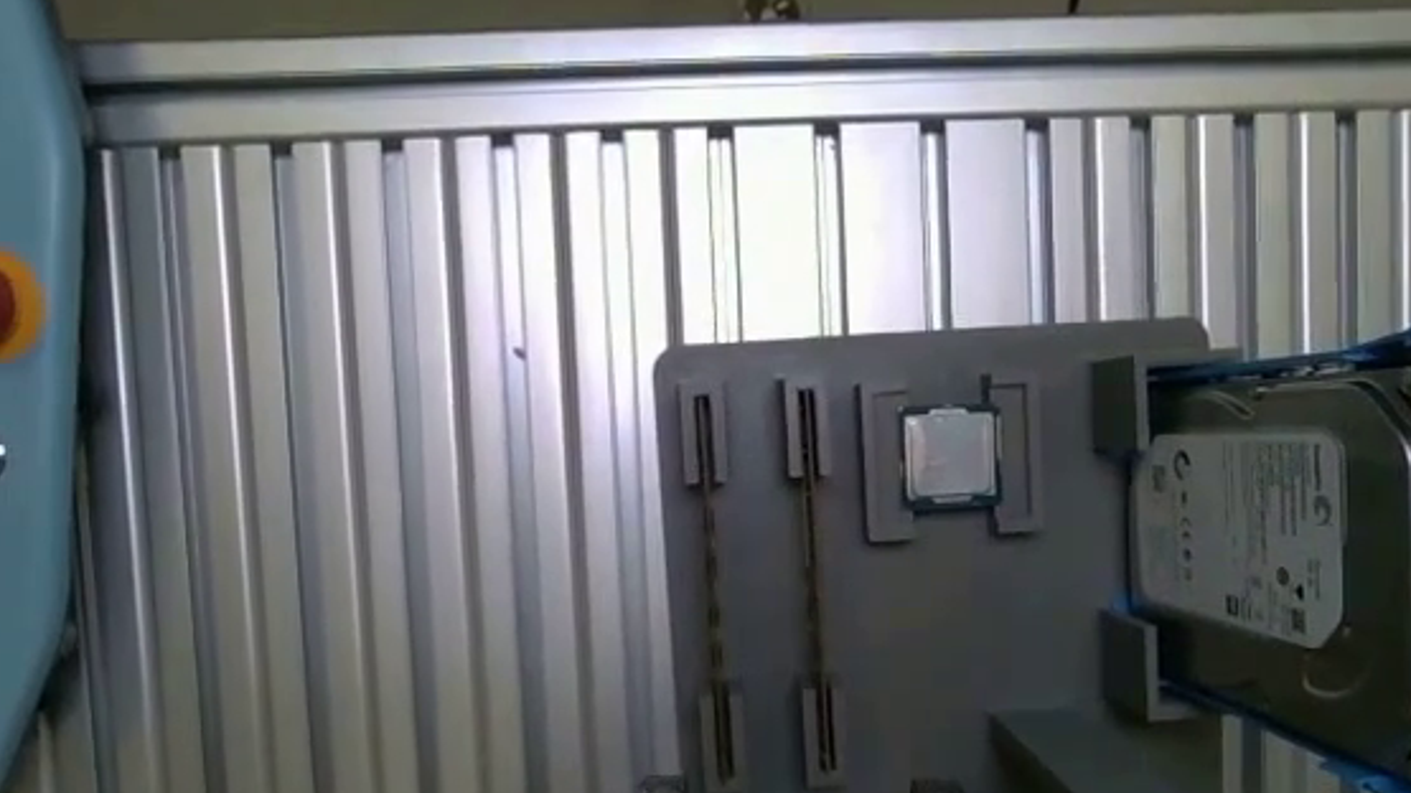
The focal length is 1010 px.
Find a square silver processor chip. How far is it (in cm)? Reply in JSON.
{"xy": [949, 440], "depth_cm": 35.8}
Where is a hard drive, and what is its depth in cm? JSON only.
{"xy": [1313, 585], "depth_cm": 26.8}
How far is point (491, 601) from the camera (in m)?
0.373
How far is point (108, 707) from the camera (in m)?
0.373
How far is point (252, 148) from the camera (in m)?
0.362
